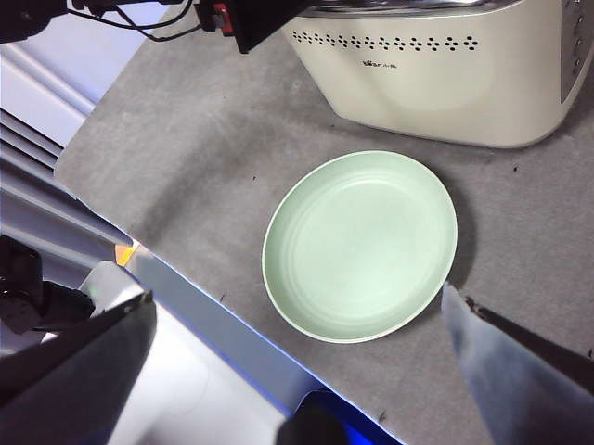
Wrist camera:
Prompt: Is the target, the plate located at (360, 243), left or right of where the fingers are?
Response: Looks like right.

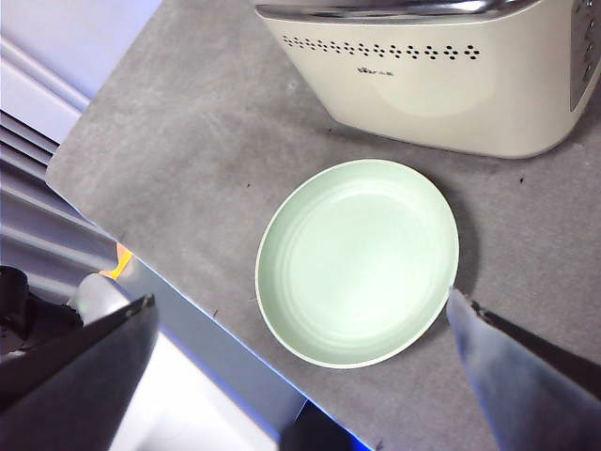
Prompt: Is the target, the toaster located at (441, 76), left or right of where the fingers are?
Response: Looks like right.

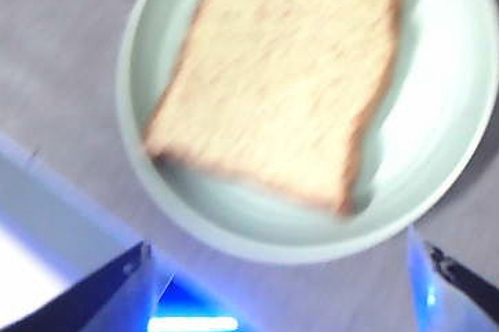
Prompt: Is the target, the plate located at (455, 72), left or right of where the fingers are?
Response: Looks like right.

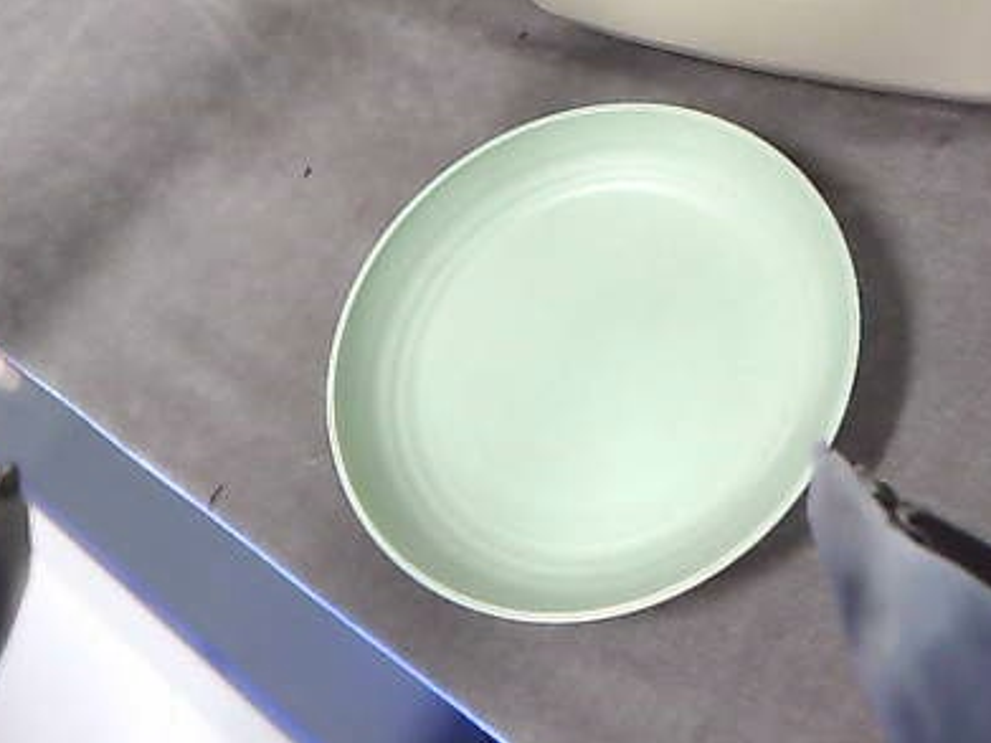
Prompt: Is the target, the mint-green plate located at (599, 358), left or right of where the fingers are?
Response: Looks like right.

